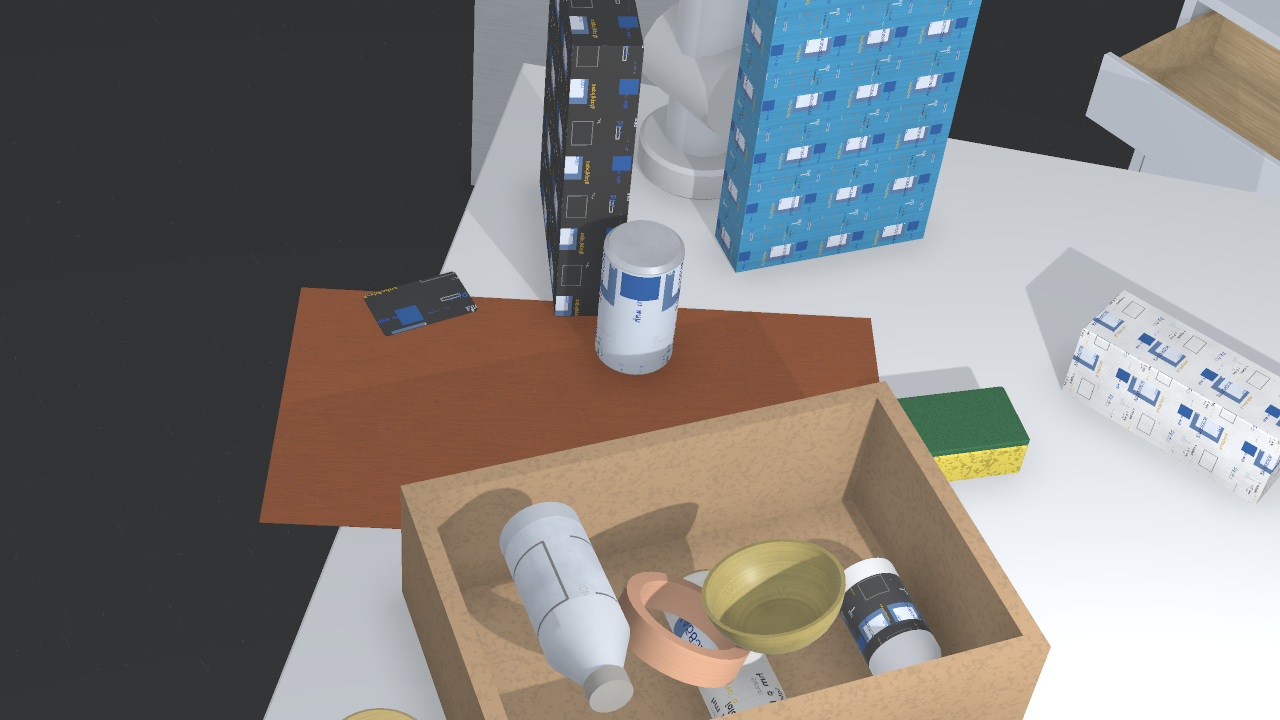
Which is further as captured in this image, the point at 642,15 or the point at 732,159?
the point at 642,15

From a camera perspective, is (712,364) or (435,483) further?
(712,364)

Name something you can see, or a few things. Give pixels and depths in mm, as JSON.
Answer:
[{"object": "bottle", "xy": [569, 601], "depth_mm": 1231}, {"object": "box", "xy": [587, 140], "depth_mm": 1492}]

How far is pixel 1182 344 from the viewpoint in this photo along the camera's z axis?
1.556m

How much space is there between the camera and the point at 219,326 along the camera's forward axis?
2798 millimetres

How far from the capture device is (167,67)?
3.233 m

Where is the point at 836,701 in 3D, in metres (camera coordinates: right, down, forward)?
(0.128, 0.222, 1.219)

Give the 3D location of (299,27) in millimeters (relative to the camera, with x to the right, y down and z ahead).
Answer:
(-607, -592, 3346)

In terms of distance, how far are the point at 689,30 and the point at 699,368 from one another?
0.304 m

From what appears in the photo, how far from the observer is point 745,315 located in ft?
5.405

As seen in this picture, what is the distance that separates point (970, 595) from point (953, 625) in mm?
45

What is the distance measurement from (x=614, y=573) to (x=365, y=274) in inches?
61.36

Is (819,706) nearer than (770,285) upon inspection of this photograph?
Yes

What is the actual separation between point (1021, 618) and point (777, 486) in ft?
0.805

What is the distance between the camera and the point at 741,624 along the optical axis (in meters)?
1.298

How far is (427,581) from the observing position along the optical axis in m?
1.290

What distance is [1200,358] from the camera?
1.546 meters

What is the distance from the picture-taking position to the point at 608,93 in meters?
1.462
